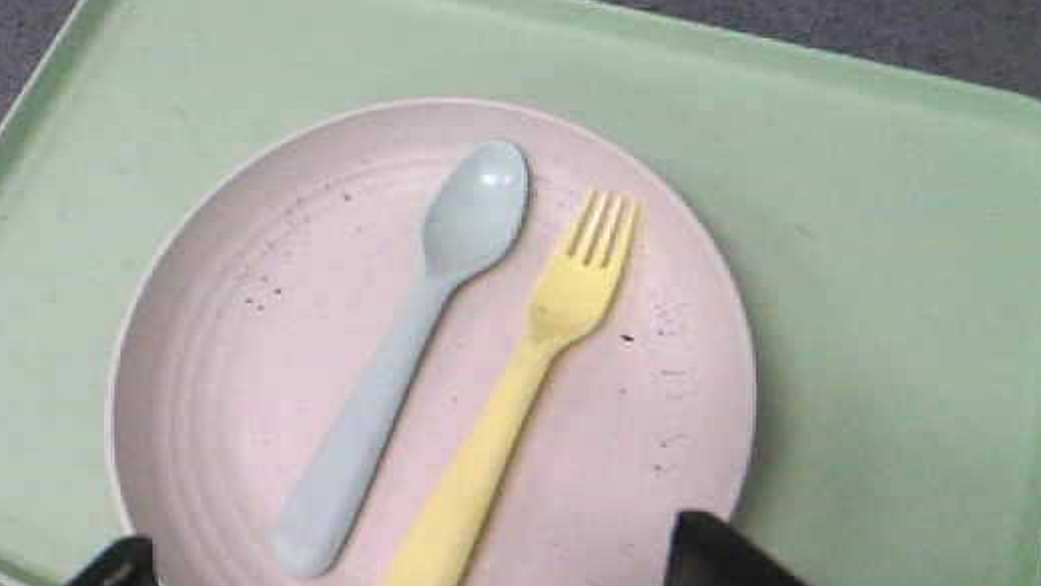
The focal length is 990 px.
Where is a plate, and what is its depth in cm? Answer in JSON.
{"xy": [273, 291], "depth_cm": 35.8}
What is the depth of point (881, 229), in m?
0.33
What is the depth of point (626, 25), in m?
0.37
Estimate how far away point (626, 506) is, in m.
0.30
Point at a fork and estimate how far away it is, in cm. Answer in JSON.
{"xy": [572, 296], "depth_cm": 33.0}
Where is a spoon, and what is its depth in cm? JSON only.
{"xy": [474, 219], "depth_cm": 34.9}
